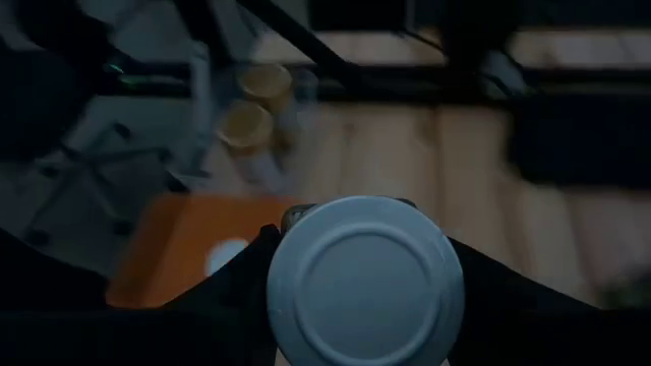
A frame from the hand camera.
Operator: What's the distance to point 247,124 from the camera position?
Robot: That's 35.4 cm.
Operator: Find the distance between the white-lidded spice jar seen at 363,282 and the camera.
Robot: Maybe 7.4 cm.
Operator: Could you tell me how far apart point 626,134 and the white-lidded spice jar seen at 363,282 really are?
Robot: approx 48.9 cm
Operator: Distance of point 15,116 from the lens?
Robot: It's roughly 106.6 cm from the lens.
Operator: From where this photo was taken, how far away is point 446,262?
Robot: It's roughly 7.6 cm from the lens.
Operator: Tell me whether point 626,134 is closer to the camera than point 119,181. True or false?
Robot: true
Operator: What depth does the camera see point 158,97 at?
Robot: Around 58.4 cm.
Operator: What distance separates point 390,72 from the camera?
Robot: That's 52.6 cm.
